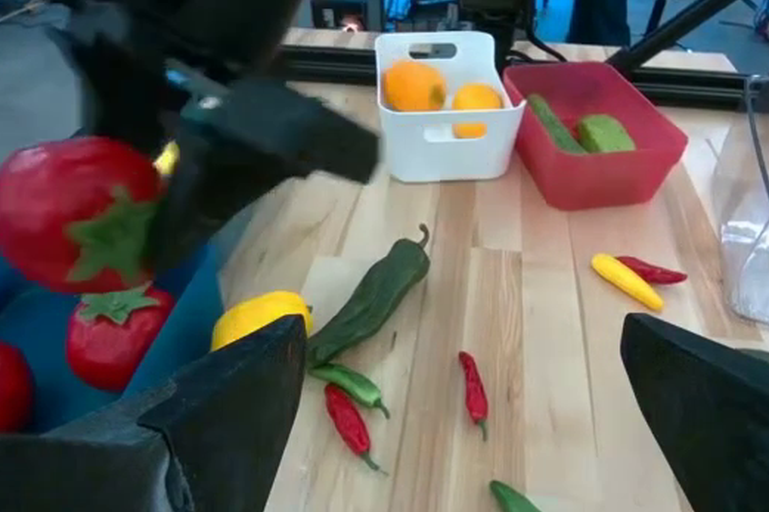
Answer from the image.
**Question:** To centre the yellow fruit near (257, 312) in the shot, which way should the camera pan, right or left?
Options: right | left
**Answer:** left

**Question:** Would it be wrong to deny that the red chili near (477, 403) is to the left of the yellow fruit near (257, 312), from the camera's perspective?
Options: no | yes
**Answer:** no

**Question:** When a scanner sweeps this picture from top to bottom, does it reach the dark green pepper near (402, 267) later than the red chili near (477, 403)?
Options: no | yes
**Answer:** no

